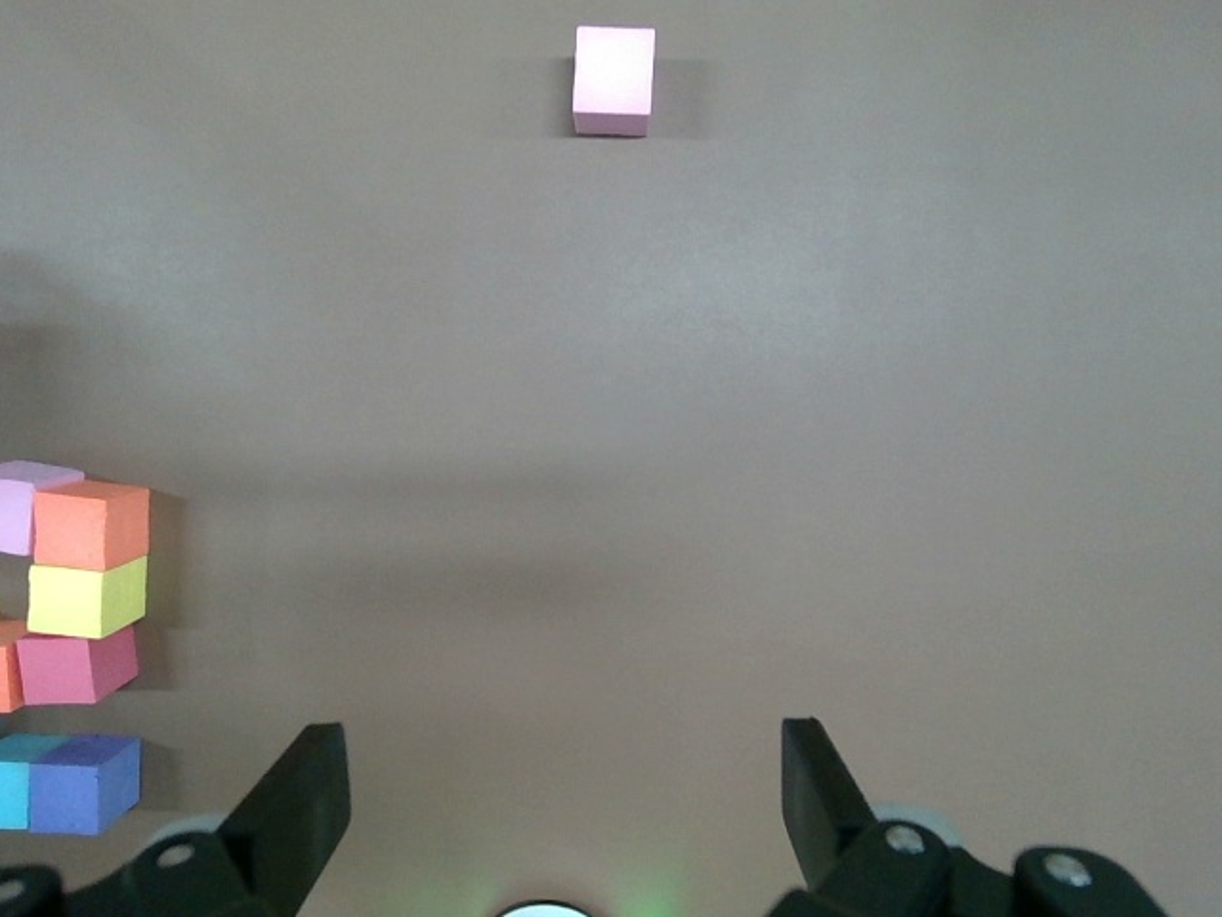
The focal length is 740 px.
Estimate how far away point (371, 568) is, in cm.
67.4
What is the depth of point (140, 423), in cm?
65.7
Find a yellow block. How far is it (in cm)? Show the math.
Position in the image: (73, 602)
Edge pixels: (85, 570), (90, 637)
Size in the image = √((90 − 85)² + (637 − 570)²) = 67 px
Actual size ≈ 5.8 cm
Distance = focal length × actual size ÷ size in the image = 740 × 5.8 ÷ 67 = 64.1 cm
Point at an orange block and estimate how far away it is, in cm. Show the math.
Position in the image: (90, 524)
Edge pixels: (92, 482), (92, 570)
Size in the image = 570 − 482 = 88 px
Actual size ≈ 7.6 cm
Distance = focal length × actual size ÷ size in the image = 740 × 7.6 ÷ 88 = 63.9 cm
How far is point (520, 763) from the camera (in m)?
0.699
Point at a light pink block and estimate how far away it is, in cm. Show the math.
Position in the image: (613, 75)
Edge pixels: (576, 79), (652, 83)
Size in the image = √((652 − 576)² + (83 − 79)²) = 76 px
Actual size ≈ 5.7 cm
Distance = focal length × actual size ÷ size in the image = 740 × 5.7 ÷ 76 = 55.5 cm
